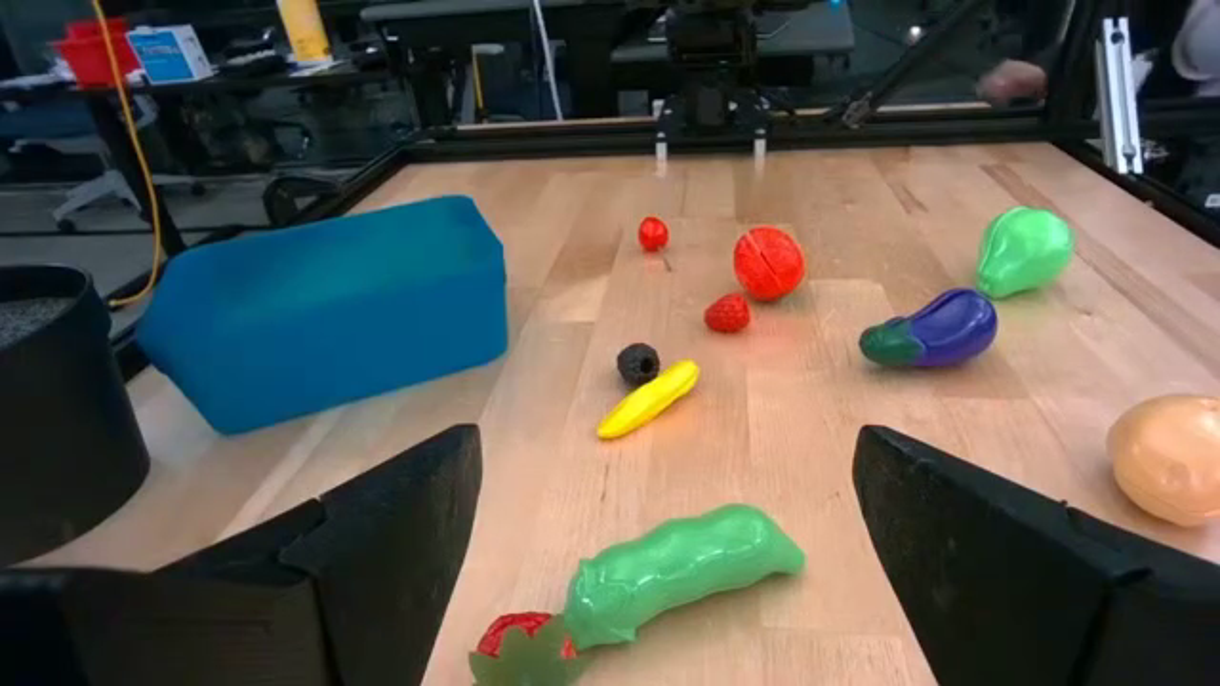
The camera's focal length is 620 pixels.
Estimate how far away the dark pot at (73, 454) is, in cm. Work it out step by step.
Actual size: about 12.4 cm
Opposite edges: (74, 269), (74, 538)
Size in the image = 538 - 269 = 269 px
Distance from the camera = focal length * actual size / size in the image = 620 * 12.4 / 269 = 28.6 cm
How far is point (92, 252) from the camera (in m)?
2.895
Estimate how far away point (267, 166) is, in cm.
347.7
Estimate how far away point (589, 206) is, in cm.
57.2
